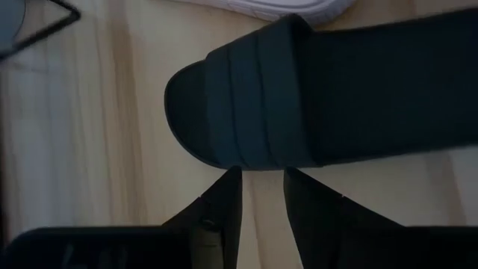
From the wrist camera view, how far is the flip-flop at (x=299, y=98) from the fingertips?

About 4.8 centimeters from the flip-flop at (x=299, y=98).

